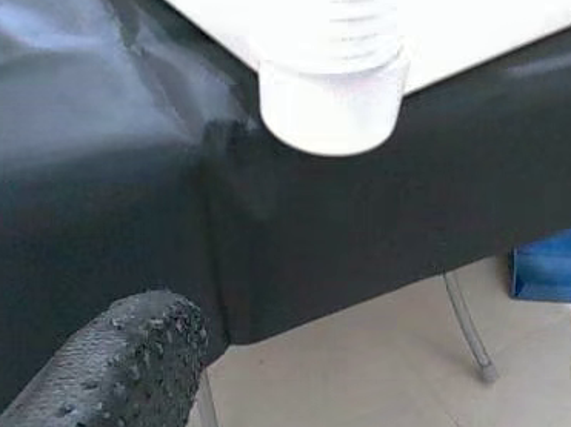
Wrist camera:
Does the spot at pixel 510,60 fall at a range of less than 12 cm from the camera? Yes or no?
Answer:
no
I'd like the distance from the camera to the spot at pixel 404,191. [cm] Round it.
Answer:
approx. 28 cm
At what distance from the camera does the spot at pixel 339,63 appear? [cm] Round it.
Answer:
approx. 21 cm
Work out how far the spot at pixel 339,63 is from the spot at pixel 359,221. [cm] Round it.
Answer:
approx. 9 cm
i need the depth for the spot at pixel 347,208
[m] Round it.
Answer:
approx. 0.27 m
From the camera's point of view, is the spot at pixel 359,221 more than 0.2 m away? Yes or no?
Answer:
yes
